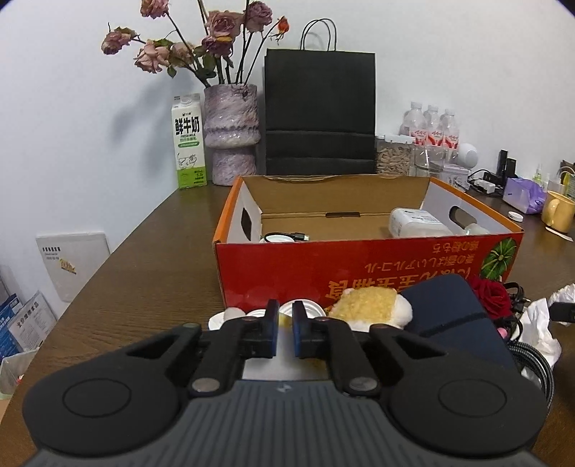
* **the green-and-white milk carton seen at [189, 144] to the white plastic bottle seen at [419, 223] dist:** 53 cm.
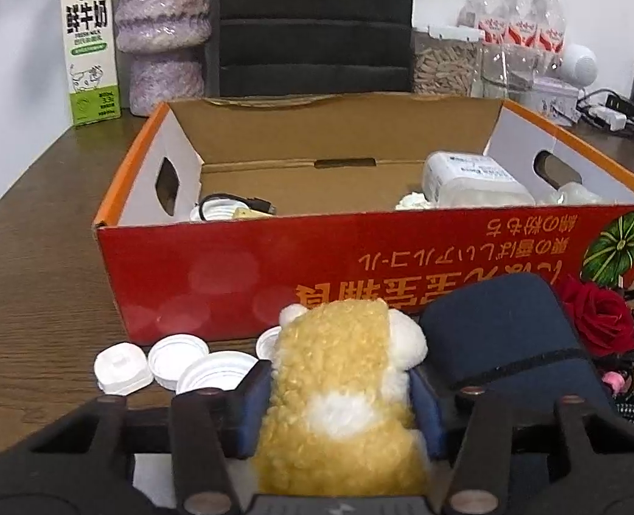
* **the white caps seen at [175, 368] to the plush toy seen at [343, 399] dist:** 11 cm.
